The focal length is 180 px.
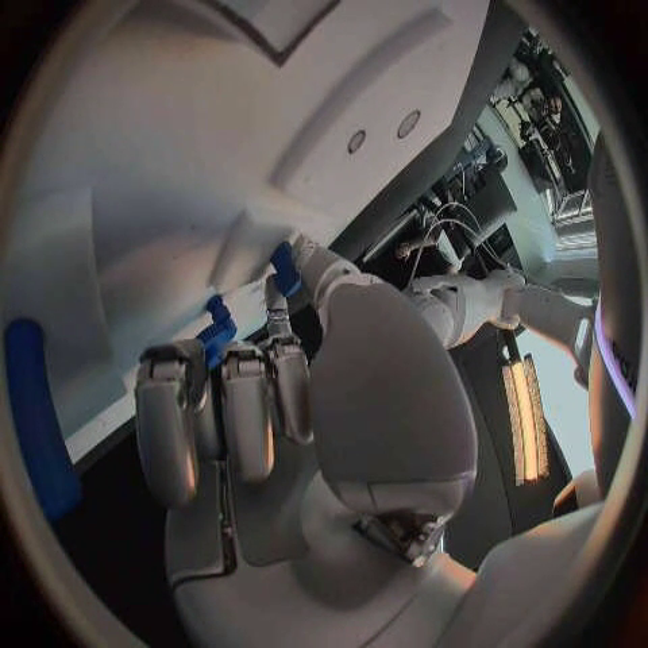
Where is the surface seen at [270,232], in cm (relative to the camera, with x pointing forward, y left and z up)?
(10.5, 3.0, 4.5)

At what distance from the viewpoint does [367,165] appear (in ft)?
0.364

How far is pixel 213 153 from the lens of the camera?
4.5 cm

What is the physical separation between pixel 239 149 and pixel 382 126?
0.269ft

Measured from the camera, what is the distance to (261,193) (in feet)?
0.257

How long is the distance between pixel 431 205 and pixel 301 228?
674 mm

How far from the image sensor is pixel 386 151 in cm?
10.7

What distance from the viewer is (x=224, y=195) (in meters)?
0.064

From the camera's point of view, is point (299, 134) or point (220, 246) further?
point (220, 246)

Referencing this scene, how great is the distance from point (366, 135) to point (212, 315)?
142 millimetres

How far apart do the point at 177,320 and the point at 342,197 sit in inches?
5.69

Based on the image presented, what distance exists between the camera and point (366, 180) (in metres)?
0.132

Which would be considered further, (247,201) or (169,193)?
(247,201)

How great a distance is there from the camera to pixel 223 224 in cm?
7.7

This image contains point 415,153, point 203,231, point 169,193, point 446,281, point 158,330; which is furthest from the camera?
point 446,281

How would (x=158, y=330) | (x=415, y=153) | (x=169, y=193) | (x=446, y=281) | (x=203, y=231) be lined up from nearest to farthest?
(x=169, y=193)
(x=203, y=231)
(x=158, y=330)
(x=415, y=153)
(x=446, y=281)

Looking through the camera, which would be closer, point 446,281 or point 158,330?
point 158,330

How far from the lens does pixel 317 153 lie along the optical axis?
0.071 metres

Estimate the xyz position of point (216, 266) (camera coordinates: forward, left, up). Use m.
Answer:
(0.098, 0.062, 0.028)

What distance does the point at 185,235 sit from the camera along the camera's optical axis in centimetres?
6.3

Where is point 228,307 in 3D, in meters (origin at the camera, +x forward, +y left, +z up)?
(0.158, 0.085, 0.013)

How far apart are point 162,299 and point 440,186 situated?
77.2cm

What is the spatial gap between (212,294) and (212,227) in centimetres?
5.8
